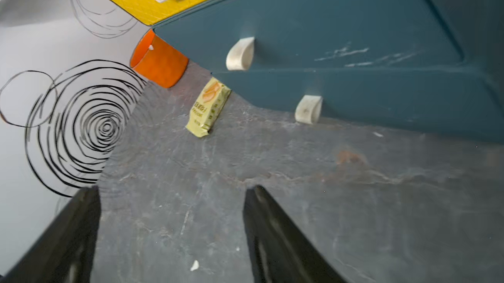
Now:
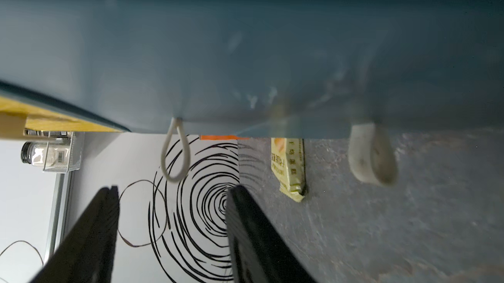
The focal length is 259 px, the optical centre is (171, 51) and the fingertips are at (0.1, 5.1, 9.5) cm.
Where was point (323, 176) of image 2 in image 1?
[231, 126]
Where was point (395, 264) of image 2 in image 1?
[260, 174]
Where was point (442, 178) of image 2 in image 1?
[313, 139]
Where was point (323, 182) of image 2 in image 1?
[229, 129]
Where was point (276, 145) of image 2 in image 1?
[204, 98]
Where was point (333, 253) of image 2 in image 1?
[214, 168]
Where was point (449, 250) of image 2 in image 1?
[298, 168]
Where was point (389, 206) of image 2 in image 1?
[273, 148]
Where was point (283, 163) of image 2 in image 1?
[204, 109]
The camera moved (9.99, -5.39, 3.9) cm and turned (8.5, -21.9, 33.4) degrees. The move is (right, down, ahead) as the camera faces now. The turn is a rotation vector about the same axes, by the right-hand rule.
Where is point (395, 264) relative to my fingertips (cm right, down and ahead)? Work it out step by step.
Match in image 1: (260, 174)
Lens distortion: small
With the camera's turn undone = (260, 174) rotated by (-8.5, 21.9, -33.4) degrees = (504, 136)
Shift in y = 136 − 264 = -128 px
Pixels from centre = 136 − 51 = 85 px
Depth = (focal length × move down − pixels from centre × move ahead) / shift = (259 × (-5.39) − 85 × 3.9) / (-128) = (-1396.01 − 331.5) / (-128) = -1727.51 / (-128) = 13.5 cm
Right of the camera ≈ 11.7 cm
Down from the camera ≈ 10.4 cm
From the fingertips = (right, down, depth) − fingertips = (11.7, 10.4, 13.5) − (0.1, 5.1, 9.5) = (11.6, 5.3, 4.0) cm
Between the fingers? no
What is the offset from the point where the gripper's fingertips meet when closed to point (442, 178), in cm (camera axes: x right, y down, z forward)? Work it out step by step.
Match in image 1: (313, 139)
Lens distortion: small
With the camera's turn undone = (313, 139) rotated by (-8.5, 21.9, -33.4) degrees = (553, 52)
Shift in y = 52 − 178 = -126 px
Pixels from centre = 52 − 51 = 1 px
Depth = (focal length × move down − pixels from centre × move ahead) / shift = (259 × (-5.39) − 1 × 3.9) / (-126) = (-1396.01 − 3.9) / (-126) = -1399.91 / (-126) = 11.1 cm
Right of the camera ≈ 11.7 cm
Down from the camera ≈ 5.1 cm
From the fingertips = (right, down, depth) − fingertips = (11.7, 5.1, 11.1) − (0.1, 5.1, 9.5) = (11.6, 0.0, 1.6) cm
Between the fingers? no
